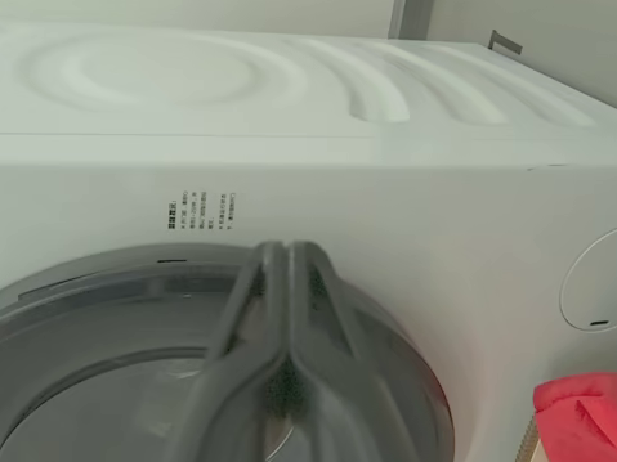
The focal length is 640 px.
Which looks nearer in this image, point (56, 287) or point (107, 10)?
point (56, 287)

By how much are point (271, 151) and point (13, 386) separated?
23.4 centimetres

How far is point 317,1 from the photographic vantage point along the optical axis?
895 mm

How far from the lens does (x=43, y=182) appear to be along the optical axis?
1.246 ft

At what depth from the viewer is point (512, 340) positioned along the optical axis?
491 millimetres

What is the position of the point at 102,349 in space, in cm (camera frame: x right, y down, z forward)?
(-13.7, 7.7, 41.1)

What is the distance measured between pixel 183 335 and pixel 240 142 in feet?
0.44

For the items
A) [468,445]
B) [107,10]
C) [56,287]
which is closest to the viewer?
[56,287]

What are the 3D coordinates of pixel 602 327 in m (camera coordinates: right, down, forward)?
(0.224, 0.073, 0.500)

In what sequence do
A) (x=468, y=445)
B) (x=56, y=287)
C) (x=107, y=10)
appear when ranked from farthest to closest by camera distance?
(x=107, y=10) → (x=468, y=445) → (x=56, y=287)

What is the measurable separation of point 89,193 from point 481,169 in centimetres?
25.3

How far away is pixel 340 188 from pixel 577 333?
0.23m

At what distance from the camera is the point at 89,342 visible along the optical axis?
1.325 ft

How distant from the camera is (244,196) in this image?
1.332 ft

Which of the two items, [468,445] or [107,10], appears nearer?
[468,445]

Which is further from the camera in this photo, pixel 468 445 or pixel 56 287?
pixel 468 445

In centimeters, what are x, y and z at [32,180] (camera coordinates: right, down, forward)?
(-16.9, -3.2, 37.9)

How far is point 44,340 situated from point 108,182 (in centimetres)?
10.9

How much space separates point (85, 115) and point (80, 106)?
0.02 meters

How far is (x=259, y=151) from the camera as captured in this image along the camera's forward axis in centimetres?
41.7

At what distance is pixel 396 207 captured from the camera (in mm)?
426

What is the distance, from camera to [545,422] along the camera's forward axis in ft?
1.60

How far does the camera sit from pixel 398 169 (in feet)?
1.37
